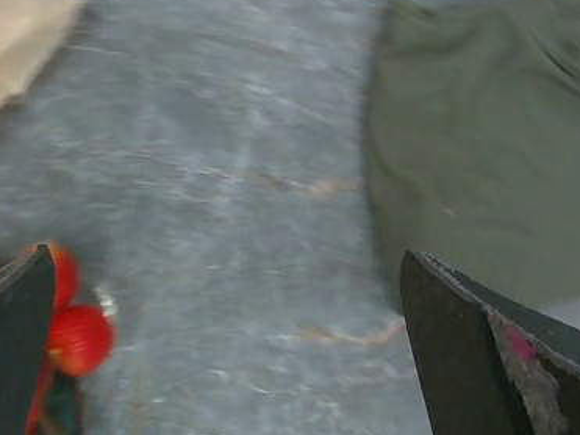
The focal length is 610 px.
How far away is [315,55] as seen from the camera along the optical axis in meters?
0.42

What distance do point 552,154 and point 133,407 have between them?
340mm

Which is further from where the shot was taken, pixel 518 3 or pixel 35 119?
pixel 518 3

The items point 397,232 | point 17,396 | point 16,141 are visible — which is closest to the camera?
point 17,396

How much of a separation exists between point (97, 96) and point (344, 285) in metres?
0.21

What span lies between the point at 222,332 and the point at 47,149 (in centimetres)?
16.1

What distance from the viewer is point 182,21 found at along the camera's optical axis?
387mm

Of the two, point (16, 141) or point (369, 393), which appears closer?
point (16, 141)

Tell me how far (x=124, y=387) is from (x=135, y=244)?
3.48 inches

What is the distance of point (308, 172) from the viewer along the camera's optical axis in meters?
0.42

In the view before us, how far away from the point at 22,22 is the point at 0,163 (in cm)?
9.6

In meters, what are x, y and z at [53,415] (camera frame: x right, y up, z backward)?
(-0.129, -0.108, -0.329)

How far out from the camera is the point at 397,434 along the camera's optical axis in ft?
1.48

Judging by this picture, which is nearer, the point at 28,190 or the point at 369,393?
the point at 28,190

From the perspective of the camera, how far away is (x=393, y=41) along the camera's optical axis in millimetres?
423

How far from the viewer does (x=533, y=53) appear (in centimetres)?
44.2

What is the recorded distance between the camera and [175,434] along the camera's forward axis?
0.39 meters

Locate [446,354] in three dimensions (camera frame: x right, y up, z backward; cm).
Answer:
(3.0, -2.6, -12.2)

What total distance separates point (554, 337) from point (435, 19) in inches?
14.64

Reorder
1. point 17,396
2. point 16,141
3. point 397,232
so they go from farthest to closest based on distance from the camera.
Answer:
point 397,232 > point 16,141 > point 17,396

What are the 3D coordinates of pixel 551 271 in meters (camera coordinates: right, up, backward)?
(0.183, -0.037, -0.451)

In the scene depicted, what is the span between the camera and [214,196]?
0.40 m

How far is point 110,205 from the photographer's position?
0.37 m
